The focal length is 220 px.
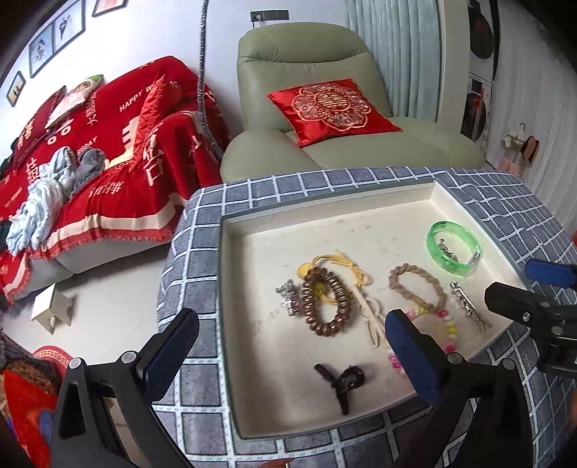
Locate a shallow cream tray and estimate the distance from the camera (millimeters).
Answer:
[324, 223], 257 millimeters

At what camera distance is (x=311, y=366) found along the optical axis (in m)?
0.151

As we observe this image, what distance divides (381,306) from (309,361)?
0.078 metres

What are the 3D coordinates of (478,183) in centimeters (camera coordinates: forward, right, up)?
(31.1, 37.1, 12.4)

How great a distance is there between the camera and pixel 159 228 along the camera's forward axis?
2.276 feet

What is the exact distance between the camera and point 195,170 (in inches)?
26.18

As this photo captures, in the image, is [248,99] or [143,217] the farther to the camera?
[248,99]

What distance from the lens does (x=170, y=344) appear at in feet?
0.251

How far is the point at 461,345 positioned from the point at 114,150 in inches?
60.93

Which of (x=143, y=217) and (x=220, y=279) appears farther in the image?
(x=143, y=217)

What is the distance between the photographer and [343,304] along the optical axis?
17.0cm

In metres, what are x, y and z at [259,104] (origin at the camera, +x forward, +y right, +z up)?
(0.857, -0.144, 0.643)

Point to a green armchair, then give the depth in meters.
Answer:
(324, 118), 0.691 meters

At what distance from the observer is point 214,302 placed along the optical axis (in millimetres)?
199

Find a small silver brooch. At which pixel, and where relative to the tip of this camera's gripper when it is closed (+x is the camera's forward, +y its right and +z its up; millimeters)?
(288, 298), offset (48, -2, -8)

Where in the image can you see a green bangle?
[454,248]

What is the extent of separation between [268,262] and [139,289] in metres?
0.993

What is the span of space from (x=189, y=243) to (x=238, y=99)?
4.387 ft

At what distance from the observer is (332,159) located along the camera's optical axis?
1.915 ft

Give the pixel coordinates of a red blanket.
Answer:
(108, 144)

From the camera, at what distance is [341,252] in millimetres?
224

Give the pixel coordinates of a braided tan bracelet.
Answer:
(418, 291)

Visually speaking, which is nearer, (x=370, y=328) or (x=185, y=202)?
(x=370, y=328)
